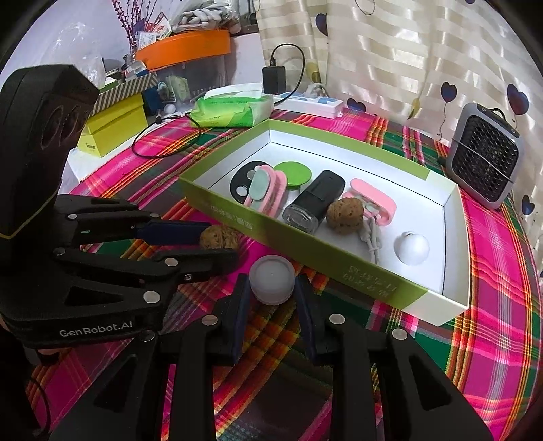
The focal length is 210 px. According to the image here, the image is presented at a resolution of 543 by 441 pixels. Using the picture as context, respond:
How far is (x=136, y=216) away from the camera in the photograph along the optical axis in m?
0.12

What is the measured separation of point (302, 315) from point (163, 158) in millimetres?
289

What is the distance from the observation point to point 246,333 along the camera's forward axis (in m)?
0.12

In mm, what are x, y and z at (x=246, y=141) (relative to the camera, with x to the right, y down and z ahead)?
(-28, -99, 224)

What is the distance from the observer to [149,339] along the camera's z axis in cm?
6.0

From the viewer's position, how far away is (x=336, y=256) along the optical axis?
0.383 feet

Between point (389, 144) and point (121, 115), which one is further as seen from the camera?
point (121, 115)

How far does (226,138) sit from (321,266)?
0.798ft

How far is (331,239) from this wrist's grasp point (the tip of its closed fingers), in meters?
0.06

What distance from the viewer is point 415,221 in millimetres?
166

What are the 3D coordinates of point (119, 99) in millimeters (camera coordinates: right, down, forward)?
(-316, -269, 288)

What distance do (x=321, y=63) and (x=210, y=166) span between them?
1.278 feet

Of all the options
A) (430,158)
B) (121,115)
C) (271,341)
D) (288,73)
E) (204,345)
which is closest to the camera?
(204,345)

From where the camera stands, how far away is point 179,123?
36.8 centimetres

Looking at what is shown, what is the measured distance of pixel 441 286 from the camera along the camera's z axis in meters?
0.12

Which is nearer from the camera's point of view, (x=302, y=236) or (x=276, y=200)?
(x=302, y=236)

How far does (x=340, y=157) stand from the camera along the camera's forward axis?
22.4 cm

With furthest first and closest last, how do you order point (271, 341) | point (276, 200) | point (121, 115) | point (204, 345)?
point (121, 115)
point (276, 200)
point (271, 341)
point (204, 345)

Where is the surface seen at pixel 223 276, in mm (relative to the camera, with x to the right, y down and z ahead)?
(-33, 35, 142)

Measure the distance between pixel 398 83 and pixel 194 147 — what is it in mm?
416

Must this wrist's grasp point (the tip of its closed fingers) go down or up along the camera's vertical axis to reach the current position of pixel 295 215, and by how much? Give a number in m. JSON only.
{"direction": "up", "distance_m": 0.046}

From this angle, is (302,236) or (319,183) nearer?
(302,236)

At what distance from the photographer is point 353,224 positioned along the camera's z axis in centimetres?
14.5

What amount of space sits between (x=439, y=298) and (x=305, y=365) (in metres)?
0.09

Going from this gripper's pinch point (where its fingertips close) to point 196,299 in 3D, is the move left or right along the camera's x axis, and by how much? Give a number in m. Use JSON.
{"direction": "left", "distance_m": 0.052}

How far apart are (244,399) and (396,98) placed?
522 millimetres

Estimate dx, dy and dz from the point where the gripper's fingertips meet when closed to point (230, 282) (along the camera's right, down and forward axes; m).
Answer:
(-0.029, 0.002, 0.010)
